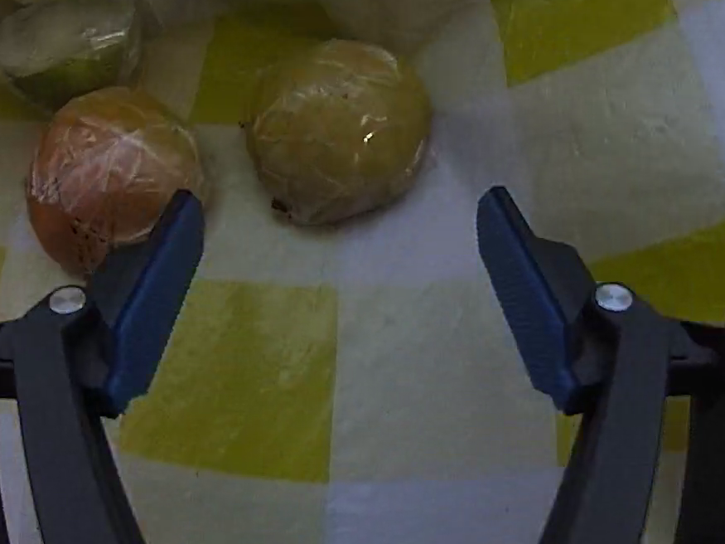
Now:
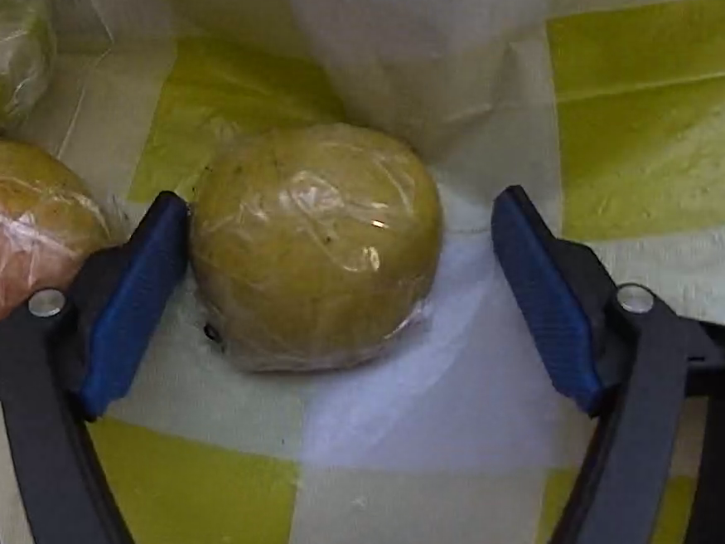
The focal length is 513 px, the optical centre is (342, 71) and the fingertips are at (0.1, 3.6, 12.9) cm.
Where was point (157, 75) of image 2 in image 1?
[203, 39]
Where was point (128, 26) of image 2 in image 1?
[176, 8]
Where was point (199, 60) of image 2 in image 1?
[232, 20]
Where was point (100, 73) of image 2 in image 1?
[160, 45]
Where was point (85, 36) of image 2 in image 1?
[149, 21]
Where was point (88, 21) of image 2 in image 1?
[148, 10]
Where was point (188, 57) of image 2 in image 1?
[224, 23]
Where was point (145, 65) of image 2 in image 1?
[192, 34]
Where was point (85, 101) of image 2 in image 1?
[152, 67]
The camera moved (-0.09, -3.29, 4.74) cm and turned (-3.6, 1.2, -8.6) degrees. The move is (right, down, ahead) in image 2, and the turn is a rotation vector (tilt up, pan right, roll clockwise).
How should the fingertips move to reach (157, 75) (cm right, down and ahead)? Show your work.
Match in image 1: (203, 39)
Lens distortion: small
Corrected for the turn = (203, 39) rotated by (3.6, -1.2, 8.6) degrees = (199, -15)
Parallax in y = -15 - 75 = -90 px
Pixels from centre = -15 - 71 = -86 px
Depth = (focal length * move down - pixels from centre * move ahead) / parallax = (513 * (-3.29) - (-86) * 4.74) / (-90) = (-1687.77 - (-407.64)) / (-90) = -1280.13 / (-90) = 14.2 cm
Right of the camera ~ -5.4 cm
Down from the camera ~ 0.1 cm
Offset = (right, down, depth) - fingertips = (-5.4, 0.1, 14.2) - (0.1, 3.6, 12.9) = (-5.5, -3.5, 1.3) cm
Would closing now pinch that exact spot? no
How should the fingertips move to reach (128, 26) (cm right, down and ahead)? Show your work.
Match in image 1: (176, 8)
Lens distortion: small
Corrected for the turn = (176, 8) rotated by (3.6, -1.2, 8.6) degrees = (176, -51)
Parallax in y = -51 - 26 = -77 px
Pixels from centre = -51 - 71 = -122 px
Depth = (focal length * move down - pixels from centre * move ahead) / parallax = (513 * (-3.29) - (-122) * 4.74) / (-77) = (-1687.77 - (-578.28)) / (-77) = -1109.49 / (-77) = 14.4 cm
Right of the camera ~ -6.4 cm
Down from the camera ~ -1.3 cm
Offset = (right, down, depth) - fingertips = (-6.4, -1.3, 14.4) - (0.1, 3.6, 12.9) = (-6.5, -4.9, 1.5) cm
Would closing now pinch that exact spot? no
